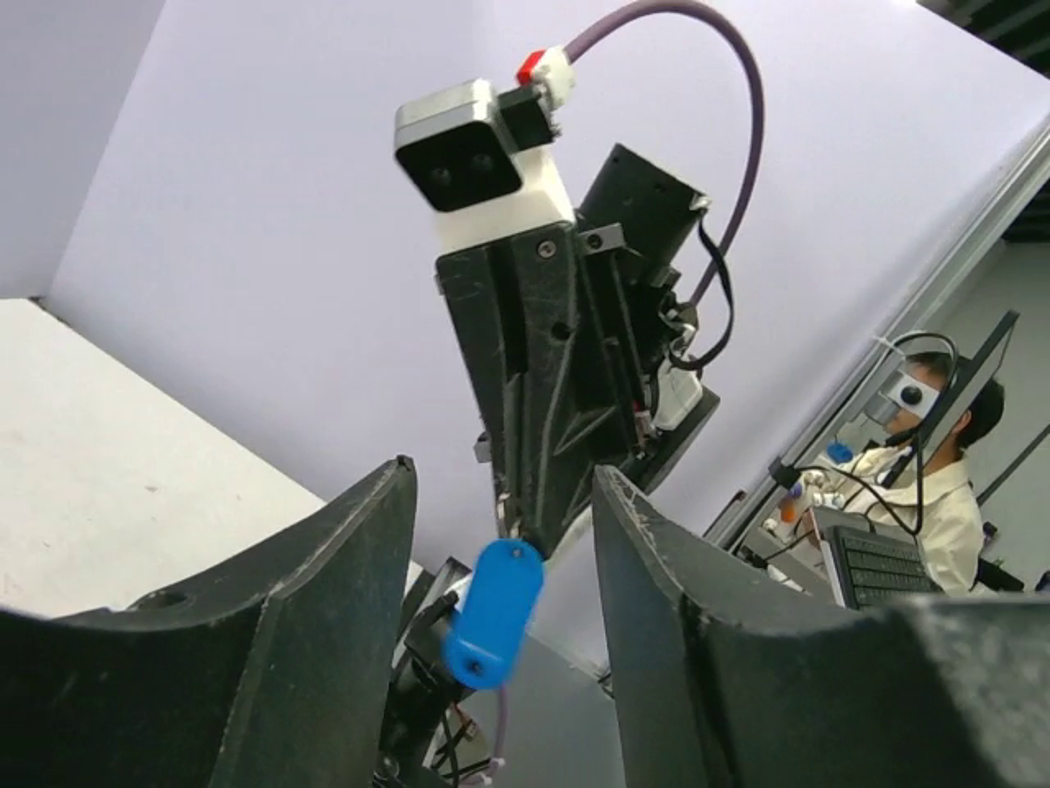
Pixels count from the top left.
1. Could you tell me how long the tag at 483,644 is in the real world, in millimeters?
47 millimeters end to end.
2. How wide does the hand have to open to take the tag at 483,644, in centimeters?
It measures about 2.0 centimeters.
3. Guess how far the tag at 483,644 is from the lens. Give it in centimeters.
That's 19.6 centimeters.
